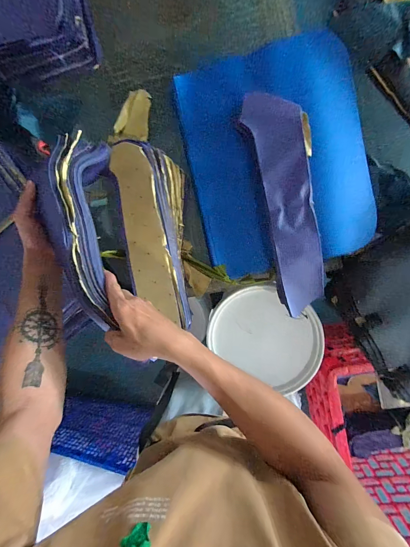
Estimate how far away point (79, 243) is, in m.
0.38
